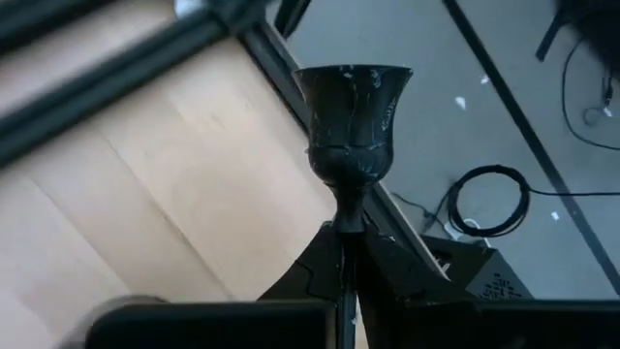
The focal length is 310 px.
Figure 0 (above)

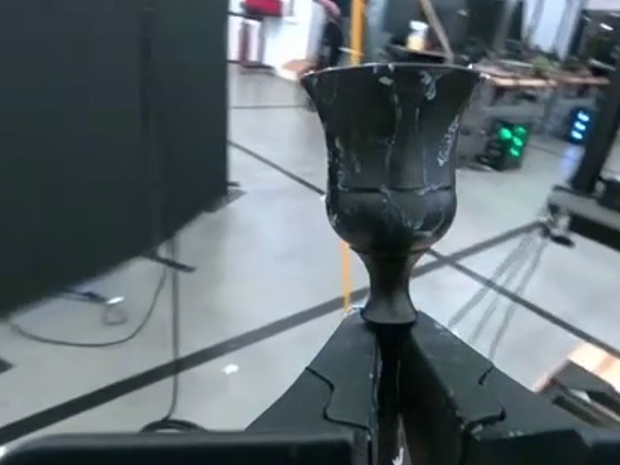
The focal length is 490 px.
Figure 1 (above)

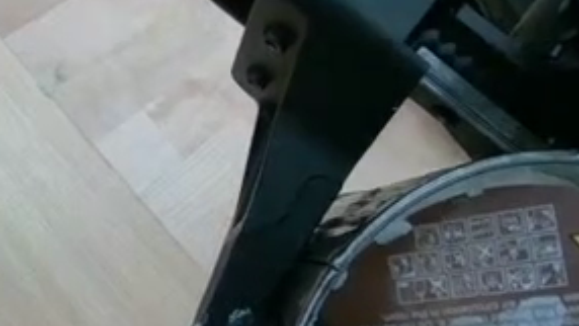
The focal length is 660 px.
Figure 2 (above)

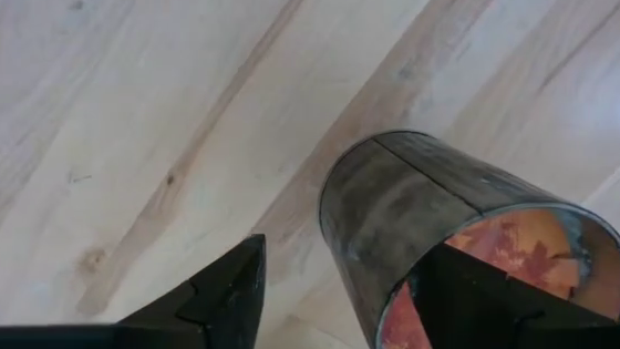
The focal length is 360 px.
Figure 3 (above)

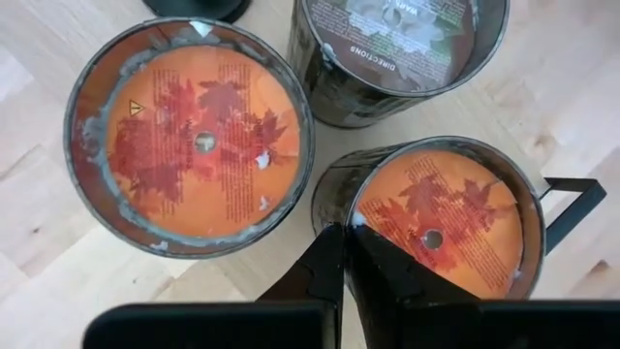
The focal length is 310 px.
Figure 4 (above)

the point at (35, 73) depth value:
0.298m.
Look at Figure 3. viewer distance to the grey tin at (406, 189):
0.116m.
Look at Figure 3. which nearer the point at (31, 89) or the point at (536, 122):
The point at (31, 89).
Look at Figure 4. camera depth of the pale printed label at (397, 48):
0.113m.
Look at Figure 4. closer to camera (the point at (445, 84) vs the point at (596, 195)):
The point at (445, 84).
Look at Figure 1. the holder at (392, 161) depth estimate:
0.085m.
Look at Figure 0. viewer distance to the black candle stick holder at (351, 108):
0.082m.
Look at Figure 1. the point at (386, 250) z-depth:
0.091m.
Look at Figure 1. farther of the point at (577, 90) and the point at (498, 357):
The point at (577, 90).
